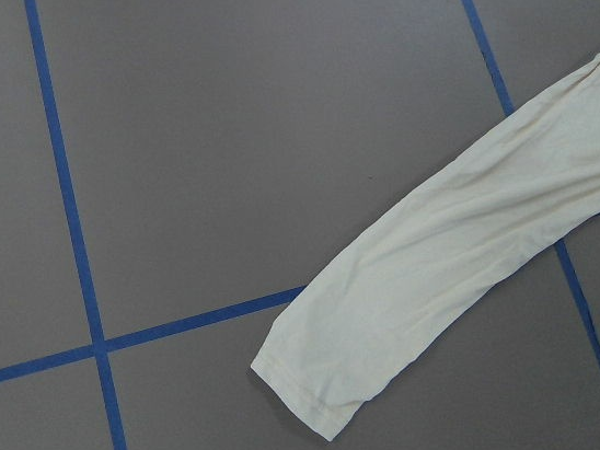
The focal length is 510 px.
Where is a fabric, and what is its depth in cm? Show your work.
Pixel: (528, 183)
Endpoints: (412, 192), (491, 284)
Size in pixels = sqrt((491 - 412)**2 + (284 - 192)**2) = 121 px
Physical size ~ 10.0 cm
Depth = focal length * physical size / size in pixels = 510 * 10.0 / 121 = 42.1 cm
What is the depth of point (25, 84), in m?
0.455
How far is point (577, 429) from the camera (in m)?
0.413
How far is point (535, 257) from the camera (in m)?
0.440
